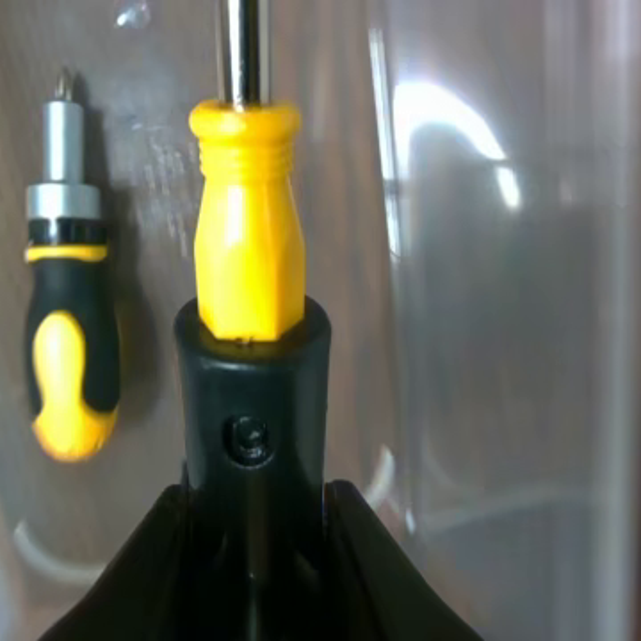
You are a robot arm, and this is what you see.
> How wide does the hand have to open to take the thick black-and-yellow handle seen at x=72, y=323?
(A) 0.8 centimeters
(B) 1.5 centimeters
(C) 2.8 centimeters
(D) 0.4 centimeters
C
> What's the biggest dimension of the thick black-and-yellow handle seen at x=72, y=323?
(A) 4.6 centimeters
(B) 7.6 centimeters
B
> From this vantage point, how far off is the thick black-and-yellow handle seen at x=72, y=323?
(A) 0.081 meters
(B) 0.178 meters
B
